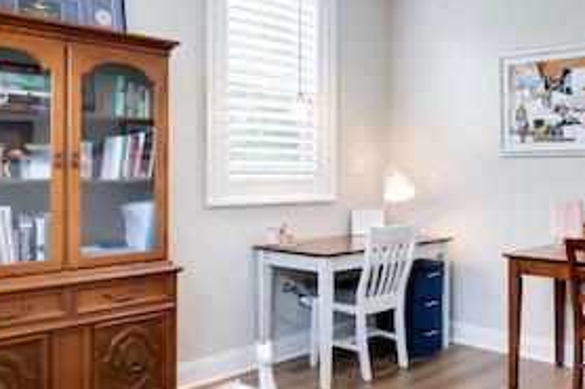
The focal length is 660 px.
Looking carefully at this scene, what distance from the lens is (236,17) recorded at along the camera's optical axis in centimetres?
392

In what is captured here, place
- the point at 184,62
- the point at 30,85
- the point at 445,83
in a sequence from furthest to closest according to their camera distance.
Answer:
the point at 445,83
the point at 184,62
the point at 30,85

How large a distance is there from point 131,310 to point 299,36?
2058 mm

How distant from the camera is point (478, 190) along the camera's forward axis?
429 centimetres

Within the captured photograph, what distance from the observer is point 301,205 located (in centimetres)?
429

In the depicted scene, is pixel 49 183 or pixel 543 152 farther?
pixel 543 152

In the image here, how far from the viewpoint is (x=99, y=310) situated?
2999mm

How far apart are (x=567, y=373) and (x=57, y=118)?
9.88ft

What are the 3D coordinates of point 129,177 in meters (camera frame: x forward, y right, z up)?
(3.19, -0.74, 0.08)

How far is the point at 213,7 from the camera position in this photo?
12.5 ft

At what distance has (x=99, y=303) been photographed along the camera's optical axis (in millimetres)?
3006

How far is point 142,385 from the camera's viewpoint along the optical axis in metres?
3.15

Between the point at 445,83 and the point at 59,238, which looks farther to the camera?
the point at 445,83

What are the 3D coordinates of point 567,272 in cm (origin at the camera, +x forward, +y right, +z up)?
(318, 139, -39)

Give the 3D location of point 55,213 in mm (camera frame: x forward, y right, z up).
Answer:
(2923, -971, -74)

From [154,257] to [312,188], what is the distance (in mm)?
1387

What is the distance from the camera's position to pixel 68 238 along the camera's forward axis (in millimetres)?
2952

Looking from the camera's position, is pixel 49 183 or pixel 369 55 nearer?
pixel 49 183

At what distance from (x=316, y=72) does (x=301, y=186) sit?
2.49 feet

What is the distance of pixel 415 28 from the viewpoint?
15.3ft

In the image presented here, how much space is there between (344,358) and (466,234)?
116cm

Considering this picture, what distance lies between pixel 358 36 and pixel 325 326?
2116mm

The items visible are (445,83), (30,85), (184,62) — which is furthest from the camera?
(445,83)
